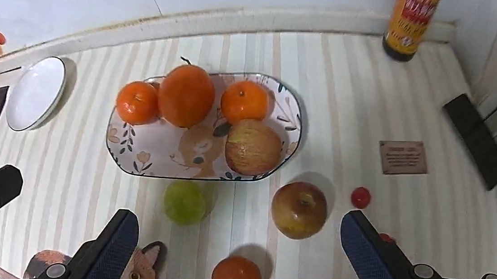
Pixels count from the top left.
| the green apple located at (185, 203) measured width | 5.1cm |
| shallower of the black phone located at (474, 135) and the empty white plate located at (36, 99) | the black phone |
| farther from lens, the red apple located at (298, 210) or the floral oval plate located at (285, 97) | the floral oval plate |
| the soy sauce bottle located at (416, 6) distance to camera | 29.8cm |
